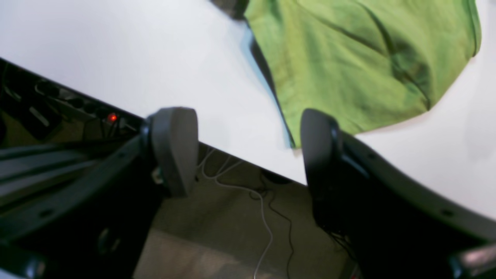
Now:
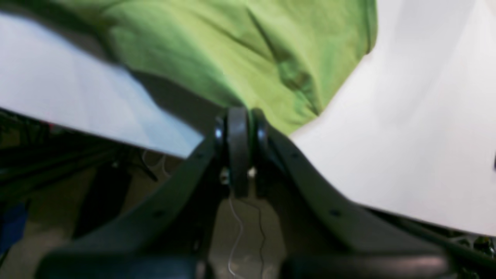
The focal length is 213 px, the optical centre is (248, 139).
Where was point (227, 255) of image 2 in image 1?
[254, 266]
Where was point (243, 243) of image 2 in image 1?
[270, 255]
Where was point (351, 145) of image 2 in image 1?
[440, 175]
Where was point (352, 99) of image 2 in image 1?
[446, 127]
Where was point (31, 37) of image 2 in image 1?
[164, 54]
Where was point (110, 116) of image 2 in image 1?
[219, 128]
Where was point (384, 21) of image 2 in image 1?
[485, 49]
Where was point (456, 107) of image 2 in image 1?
out of view
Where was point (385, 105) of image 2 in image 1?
[480, 136]
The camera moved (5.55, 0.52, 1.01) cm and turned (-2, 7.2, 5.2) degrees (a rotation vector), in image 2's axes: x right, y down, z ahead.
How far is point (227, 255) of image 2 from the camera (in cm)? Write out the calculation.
Same point in image 1: (254, 266)
Lens distortion: small
Corrected for the turn = (254, 266) rotated by (2, -7.2, -5.2) degrees = (238, 256)
Parallax in x = 238 - 227 = 11 px
Pixels from centre = 238 - 248 = -10 px
Depth = (focal length · move right - pixels from centre · move ahead) / parallax = (213 · 5.55 - (-10) · 1.01) / 11 = (1182.15 - (-10.1)) / 11 = 1192.25 / 11 = 108.4 cm
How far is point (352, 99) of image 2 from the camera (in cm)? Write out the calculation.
Same point in image 1: (446, 127)
Lens distortion: small
Corrected for the turn = (446, 127) rotated by (2, -7.2, -5.2) degrees = (400, 106)
Parallax in x = 400 - 352 = 48 px
Pixels from centre = 400 - 248 = 152 px
Depth = (focal length · move right - pixels from centre · move ahead) / parallax = (213 · 5.55 - 152 · 1.01) / 48 = (1182.15 - 153.52) / 48 = 1028.63 / 48 = 21.4 cm
